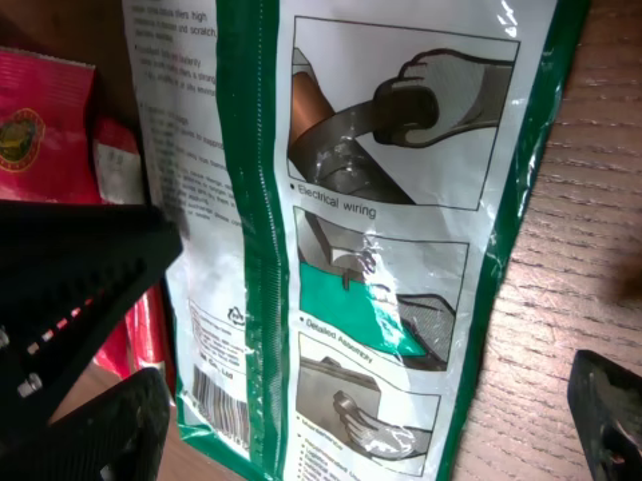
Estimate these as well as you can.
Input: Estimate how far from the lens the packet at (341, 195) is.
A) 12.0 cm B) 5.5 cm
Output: A
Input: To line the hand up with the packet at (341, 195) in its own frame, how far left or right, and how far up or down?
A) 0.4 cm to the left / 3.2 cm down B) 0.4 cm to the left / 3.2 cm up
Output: B
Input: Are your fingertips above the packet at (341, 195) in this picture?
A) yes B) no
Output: B
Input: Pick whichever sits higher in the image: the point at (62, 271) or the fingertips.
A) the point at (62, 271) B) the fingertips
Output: A
